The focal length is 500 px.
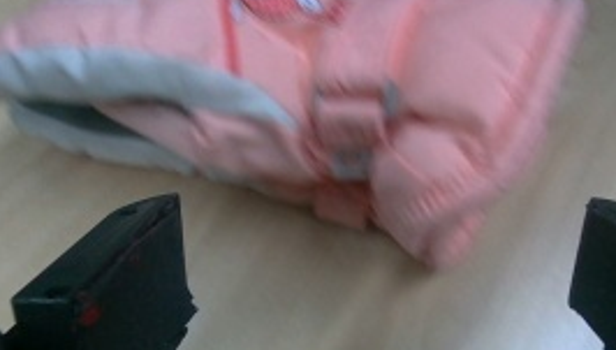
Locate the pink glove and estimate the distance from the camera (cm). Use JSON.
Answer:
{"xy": [306, 105], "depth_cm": 15.8}

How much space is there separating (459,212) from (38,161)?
196 mm

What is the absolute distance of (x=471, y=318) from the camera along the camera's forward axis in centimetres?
19.3

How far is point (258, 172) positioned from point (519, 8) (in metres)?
0.10

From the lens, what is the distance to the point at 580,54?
26.2cm

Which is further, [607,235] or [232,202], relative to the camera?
[232,202]

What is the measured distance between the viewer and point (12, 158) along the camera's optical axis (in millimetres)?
243

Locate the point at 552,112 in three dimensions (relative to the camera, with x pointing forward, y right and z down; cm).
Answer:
(24.6, 12.1, -3.1)

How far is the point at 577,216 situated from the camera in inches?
8.43

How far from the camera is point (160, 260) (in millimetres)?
84

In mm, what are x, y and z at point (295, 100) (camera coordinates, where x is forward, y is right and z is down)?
(158, -4, -23)

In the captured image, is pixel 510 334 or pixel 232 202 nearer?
pixel 510 334

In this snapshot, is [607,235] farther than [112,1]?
No

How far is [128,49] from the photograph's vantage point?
0.506 feet

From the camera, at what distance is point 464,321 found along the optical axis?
193mm

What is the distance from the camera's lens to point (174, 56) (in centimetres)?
15.2
